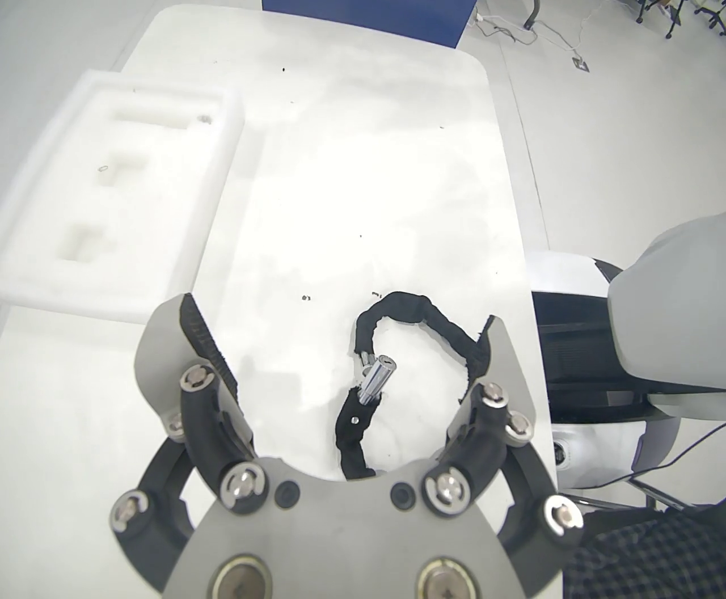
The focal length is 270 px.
[request] Please report the distance between the lens and the spot at pixel (312,562).
[reply] 49 millimeters.
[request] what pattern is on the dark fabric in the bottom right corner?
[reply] a checked pattern
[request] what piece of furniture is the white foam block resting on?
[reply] table
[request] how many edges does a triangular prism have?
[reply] a triangular prism has nine edges.
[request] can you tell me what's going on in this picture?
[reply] a robot gripper is reaching over a white table with a black chain lock on it, and a white foam block with cutouts sits off to the left.
[request] how much further is the spot at pixel (104,169) than the silver lock cylinder located at (377,377) from the cam
[reply] 50 millimeters.
